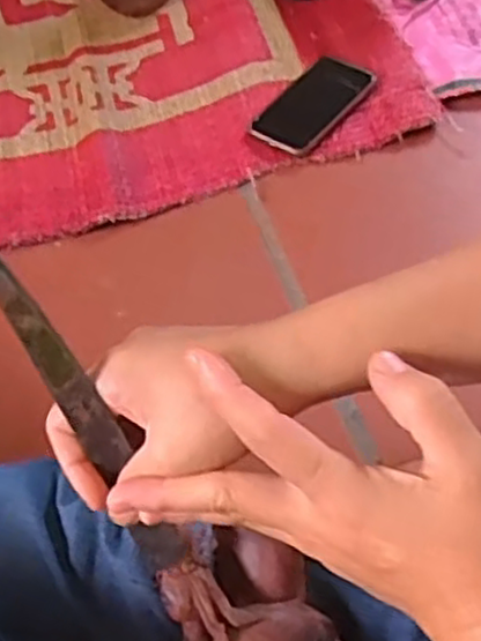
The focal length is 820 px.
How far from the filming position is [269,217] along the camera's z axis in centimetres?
83.0

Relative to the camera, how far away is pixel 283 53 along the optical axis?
96.2 cm

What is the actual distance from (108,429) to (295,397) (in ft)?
0.289

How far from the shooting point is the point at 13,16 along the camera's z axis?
3.367 feet

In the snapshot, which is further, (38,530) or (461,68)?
(461,68)

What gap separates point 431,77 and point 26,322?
2.385 feet

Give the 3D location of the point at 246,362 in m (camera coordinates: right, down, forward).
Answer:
(0.002, 0.017, 0.328)

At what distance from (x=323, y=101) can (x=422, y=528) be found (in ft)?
2.277

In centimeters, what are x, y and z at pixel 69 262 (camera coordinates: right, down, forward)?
(-16.3, -5.5, 77.3)

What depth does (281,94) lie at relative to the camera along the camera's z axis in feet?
3.018

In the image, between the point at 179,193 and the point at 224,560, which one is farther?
the point at 179,193

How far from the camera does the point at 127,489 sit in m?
0.336

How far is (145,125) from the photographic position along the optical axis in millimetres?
901

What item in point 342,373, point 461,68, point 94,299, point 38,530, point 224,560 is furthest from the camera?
point 461,68

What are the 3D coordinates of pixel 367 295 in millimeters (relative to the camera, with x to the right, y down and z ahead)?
(52, -10, 336)

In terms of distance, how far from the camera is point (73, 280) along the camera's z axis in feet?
2.513

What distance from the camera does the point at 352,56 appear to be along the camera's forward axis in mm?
955

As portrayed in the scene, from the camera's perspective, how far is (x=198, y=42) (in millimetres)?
993

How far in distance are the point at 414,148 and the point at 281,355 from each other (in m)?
0.595

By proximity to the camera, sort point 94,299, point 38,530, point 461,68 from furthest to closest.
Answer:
point 461,68
point 94,299
point 38,530

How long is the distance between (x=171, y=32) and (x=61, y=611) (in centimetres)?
74.5

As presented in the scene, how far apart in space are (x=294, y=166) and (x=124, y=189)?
179mm

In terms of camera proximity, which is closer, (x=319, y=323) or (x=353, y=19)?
(x=319, y=323)
